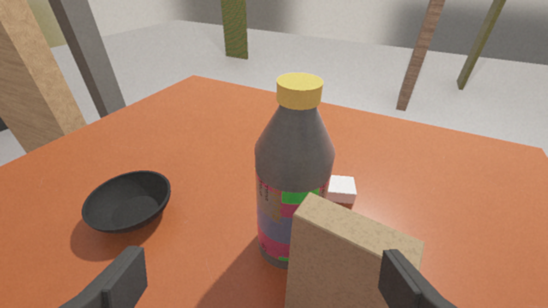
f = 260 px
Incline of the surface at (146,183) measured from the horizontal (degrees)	54
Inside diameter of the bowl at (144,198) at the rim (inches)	3.2
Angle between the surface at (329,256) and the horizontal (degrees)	90
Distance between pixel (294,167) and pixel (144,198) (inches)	8.8
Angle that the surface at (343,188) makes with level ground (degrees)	2
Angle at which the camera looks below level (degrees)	37
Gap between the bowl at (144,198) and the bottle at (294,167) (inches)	4.0
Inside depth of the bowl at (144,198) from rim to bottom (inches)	1.0
